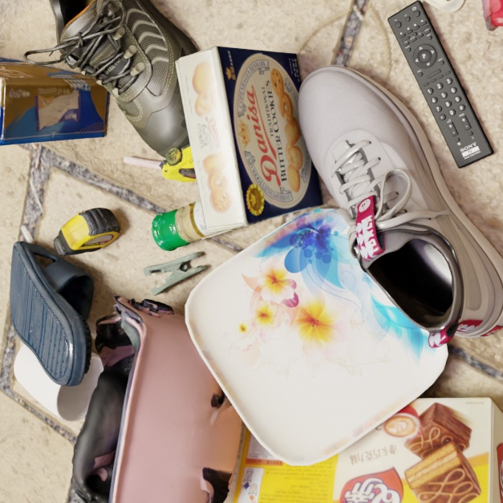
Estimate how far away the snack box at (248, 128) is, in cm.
63.4
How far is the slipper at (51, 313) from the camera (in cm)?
83.1
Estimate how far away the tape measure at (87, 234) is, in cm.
81.5
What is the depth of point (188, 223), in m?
0.719
